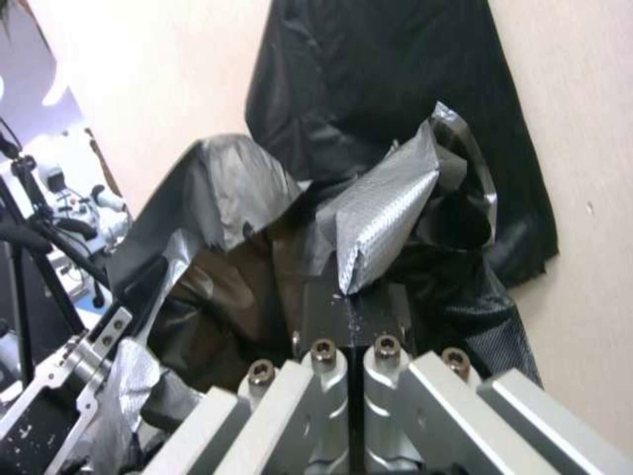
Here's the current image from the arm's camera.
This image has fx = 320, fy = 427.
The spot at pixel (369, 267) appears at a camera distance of 11.4 centimetres.
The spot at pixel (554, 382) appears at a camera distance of 42.8 centimetres.
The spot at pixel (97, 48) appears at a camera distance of 57.1 centimetres.
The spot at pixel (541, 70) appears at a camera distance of 31.7 centimetres.
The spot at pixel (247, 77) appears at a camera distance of 45.4 centimetres.
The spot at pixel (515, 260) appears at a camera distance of 36.1 centimetres.
